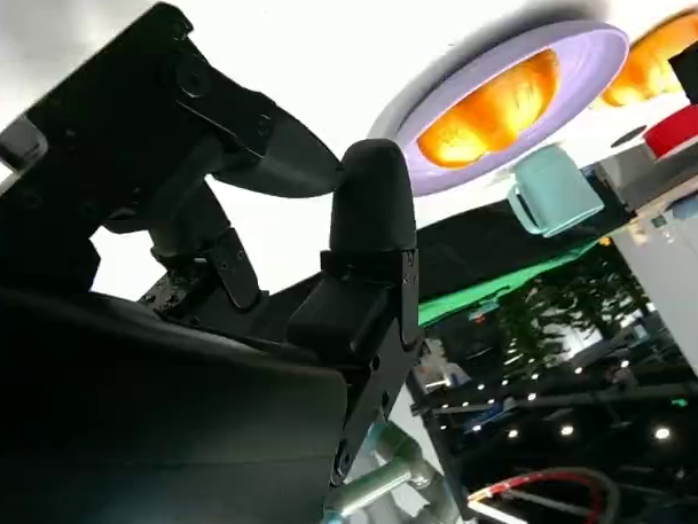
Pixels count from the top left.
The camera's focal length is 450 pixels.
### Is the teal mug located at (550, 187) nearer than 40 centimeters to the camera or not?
No.

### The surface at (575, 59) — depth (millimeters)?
332 millimeters.

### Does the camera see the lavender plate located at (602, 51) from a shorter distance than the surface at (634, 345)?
Yes.

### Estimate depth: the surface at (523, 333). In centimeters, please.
415 centimeters.

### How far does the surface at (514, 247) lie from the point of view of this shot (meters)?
1.01 meters.

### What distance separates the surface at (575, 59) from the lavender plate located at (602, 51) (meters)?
0.02 meters.

